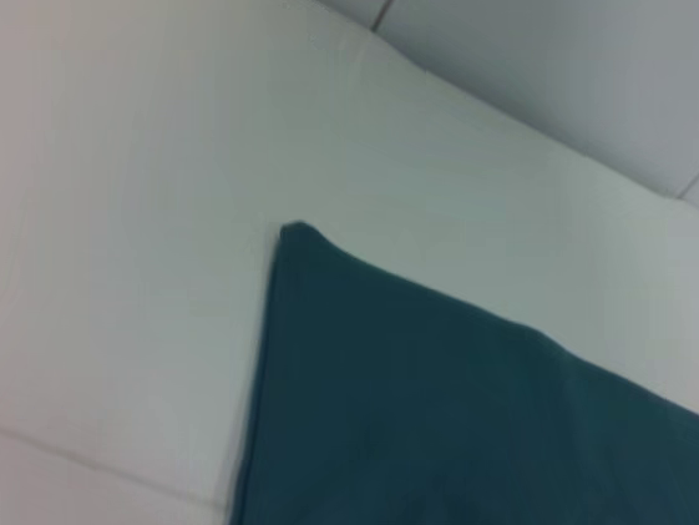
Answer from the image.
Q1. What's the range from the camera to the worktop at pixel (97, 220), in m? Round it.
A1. About 0.38 m

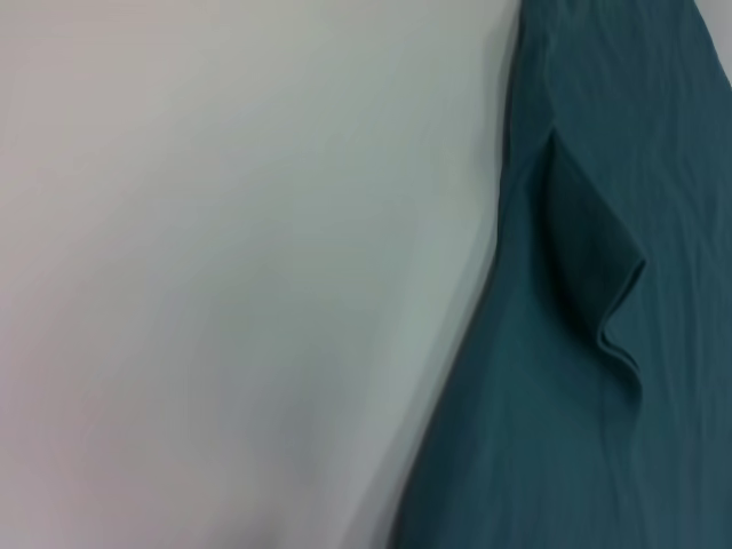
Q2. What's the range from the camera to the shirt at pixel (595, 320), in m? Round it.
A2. About 0.30 m

